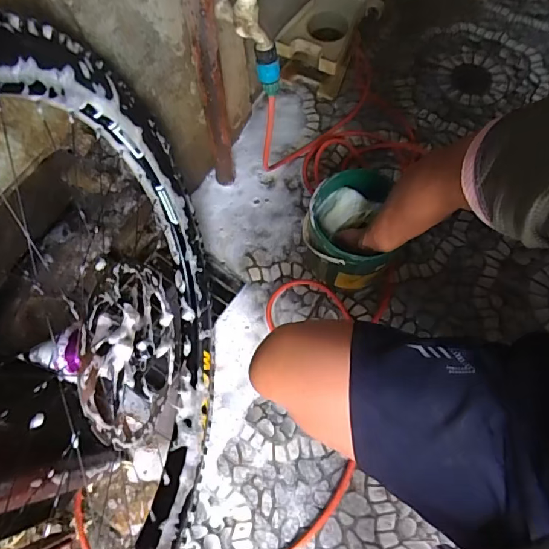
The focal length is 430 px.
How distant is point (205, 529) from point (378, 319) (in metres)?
0.474

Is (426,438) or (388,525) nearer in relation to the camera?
(426,438)

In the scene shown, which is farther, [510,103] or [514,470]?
[510,103]

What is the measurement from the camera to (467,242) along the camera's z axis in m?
0.875

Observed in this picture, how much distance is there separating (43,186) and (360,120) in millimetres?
694

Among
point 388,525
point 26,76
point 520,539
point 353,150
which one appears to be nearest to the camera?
point 26,76

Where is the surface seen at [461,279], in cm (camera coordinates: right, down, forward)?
(36.8, 0.9, 85.0)

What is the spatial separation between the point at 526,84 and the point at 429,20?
0.286m

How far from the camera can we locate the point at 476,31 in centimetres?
105.8

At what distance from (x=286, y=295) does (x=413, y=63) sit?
68.7 cm

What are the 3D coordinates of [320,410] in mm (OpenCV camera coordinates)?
(55, 164, 529)

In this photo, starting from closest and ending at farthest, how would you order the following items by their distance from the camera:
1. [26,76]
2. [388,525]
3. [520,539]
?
[26,76] < [520,539] < [388,525]

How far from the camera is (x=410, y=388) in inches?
19.64

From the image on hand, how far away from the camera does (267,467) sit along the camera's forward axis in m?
0.758

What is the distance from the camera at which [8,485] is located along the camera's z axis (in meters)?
0.478

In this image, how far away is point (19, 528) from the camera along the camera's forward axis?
2.116 ft

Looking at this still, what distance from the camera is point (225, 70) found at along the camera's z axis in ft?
2.626

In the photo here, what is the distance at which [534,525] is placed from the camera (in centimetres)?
42.3

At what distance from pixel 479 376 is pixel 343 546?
413 millimetres

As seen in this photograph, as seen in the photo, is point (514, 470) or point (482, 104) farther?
point (482, 104)

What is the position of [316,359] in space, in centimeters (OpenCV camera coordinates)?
(5.1, 10.2, 52.7)

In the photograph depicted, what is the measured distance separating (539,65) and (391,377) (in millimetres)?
940

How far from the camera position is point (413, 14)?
103.6 centimetres
